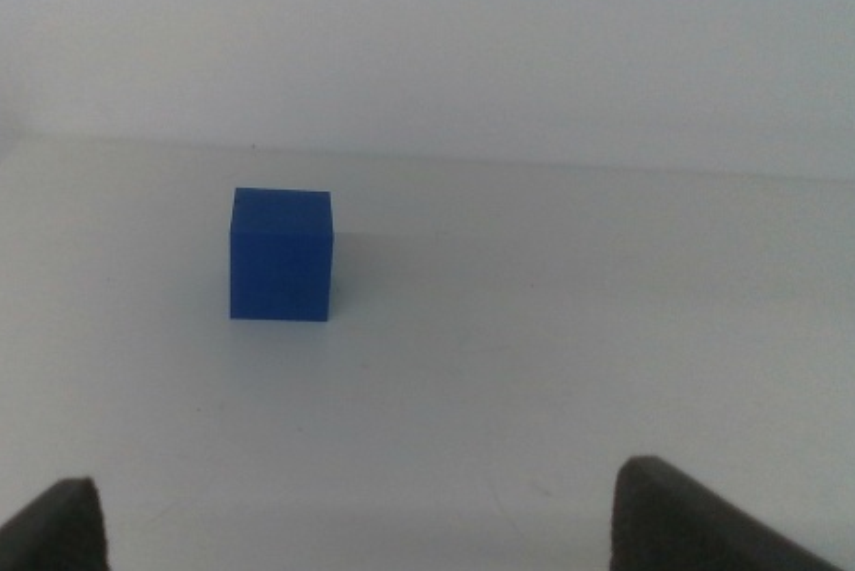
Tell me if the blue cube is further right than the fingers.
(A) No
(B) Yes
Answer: (A)
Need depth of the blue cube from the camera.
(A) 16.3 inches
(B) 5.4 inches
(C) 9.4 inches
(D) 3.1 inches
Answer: (A)
